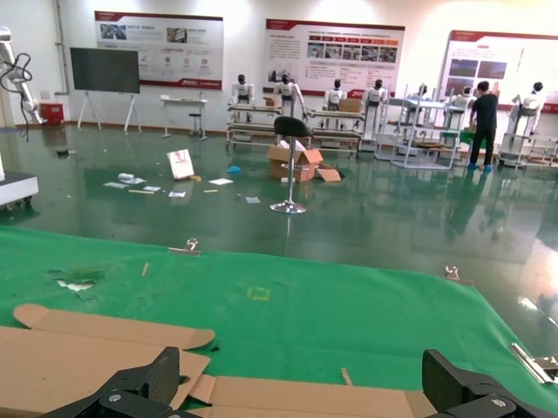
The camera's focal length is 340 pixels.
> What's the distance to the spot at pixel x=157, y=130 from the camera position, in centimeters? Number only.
586.9
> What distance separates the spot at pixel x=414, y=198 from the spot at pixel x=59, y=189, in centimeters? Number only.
359.8
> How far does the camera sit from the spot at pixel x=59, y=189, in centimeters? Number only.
333.7
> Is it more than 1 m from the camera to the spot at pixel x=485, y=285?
Yes
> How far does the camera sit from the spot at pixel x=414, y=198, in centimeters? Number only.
359.1
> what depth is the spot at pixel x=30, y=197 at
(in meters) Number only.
2.920
